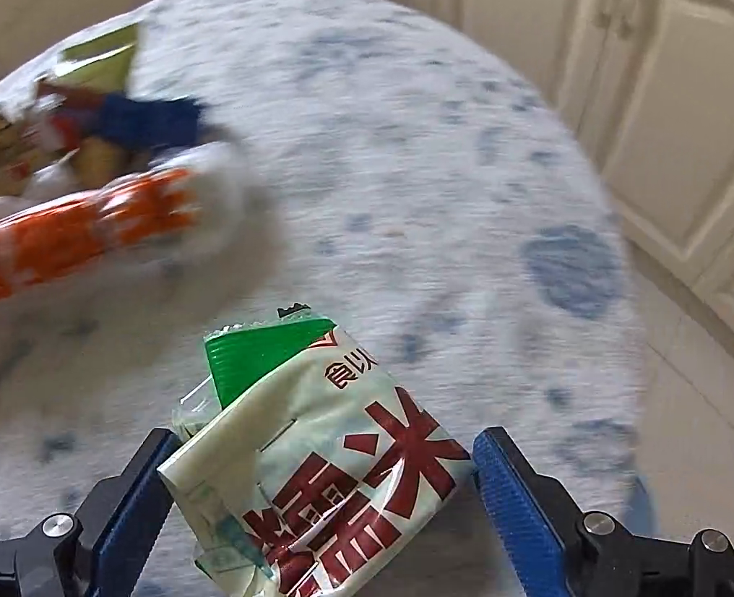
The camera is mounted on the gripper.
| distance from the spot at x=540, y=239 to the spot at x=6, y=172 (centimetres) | 24.8 |
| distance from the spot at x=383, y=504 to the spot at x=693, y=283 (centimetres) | 104.3 |
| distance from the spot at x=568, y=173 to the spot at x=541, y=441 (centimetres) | 11.2 |
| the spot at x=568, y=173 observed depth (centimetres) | 17.0 |
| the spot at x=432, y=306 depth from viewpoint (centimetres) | 14.1 |
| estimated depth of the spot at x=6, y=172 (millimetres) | 165 |
